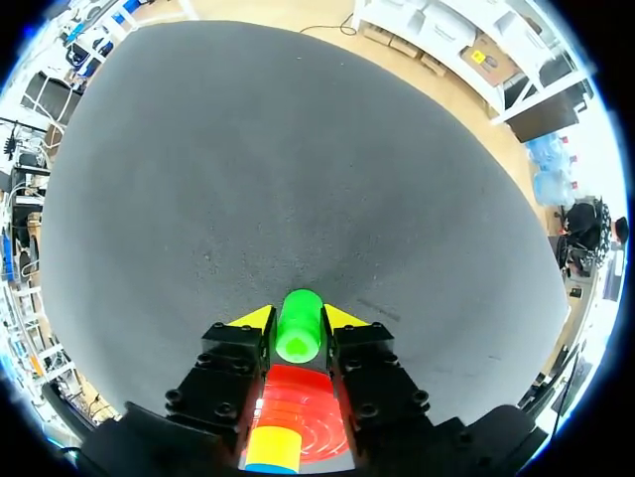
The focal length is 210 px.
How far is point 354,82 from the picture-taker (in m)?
0.136

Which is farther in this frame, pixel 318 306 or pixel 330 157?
pixel 330 157

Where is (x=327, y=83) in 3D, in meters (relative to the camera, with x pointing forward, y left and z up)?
(0.137, -0.018, 0.118)

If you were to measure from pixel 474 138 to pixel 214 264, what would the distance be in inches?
10.00

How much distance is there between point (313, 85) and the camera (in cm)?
13.7

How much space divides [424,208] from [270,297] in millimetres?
131

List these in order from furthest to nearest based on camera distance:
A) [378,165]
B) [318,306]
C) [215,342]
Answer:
[378,165] → [318,306] → [215,342]

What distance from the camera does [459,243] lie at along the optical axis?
14.0 cm

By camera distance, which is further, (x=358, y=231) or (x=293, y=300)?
(x=358, y=231)

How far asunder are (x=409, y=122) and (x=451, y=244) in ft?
0.343

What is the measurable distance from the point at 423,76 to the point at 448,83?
192 mm

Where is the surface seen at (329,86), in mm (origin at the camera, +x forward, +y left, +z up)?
(137, -20, 115)

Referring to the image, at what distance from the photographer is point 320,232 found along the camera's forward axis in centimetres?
14.1

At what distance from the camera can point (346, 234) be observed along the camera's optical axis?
141mm

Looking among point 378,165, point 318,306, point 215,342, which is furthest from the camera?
point 378,165

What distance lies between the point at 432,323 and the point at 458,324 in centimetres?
3.6

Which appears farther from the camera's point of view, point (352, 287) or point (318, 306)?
point (352, 287)

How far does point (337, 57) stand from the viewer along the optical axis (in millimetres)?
135

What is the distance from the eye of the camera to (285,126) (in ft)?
0.455

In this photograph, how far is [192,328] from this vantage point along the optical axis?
0.145 m

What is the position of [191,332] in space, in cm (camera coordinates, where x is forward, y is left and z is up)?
(14.5, 9.7, -8.6)

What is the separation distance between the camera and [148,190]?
0.142 m

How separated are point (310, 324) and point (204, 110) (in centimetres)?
17.4
